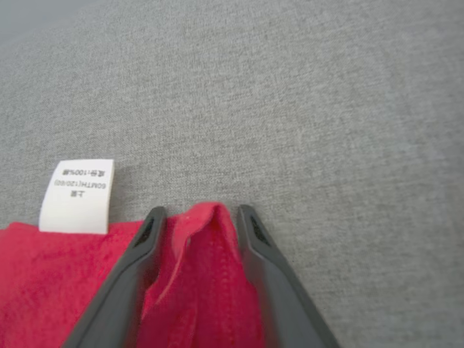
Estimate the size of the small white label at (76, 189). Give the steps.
Actual size ~ 3.2 cm
Edges: (74, 233), (78, 159)
Size in the image = sqrt((78 - 74)**2 + (233 - 159)**2) = 74 px
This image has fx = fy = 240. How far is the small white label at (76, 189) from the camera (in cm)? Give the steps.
Depth = focal length * actual size / size in the image = 240 * 3.2 / 74 = 10.4 cm
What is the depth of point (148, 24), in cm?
15.1
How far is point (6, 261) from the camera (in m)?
0.106
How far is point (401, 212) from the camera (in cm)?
7.8
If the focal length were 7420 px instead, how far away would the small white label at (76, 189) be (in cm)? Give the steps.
Depth = focal length * actual size / size in the image = 7420 * 3.2 / 74 = 320.9 cm
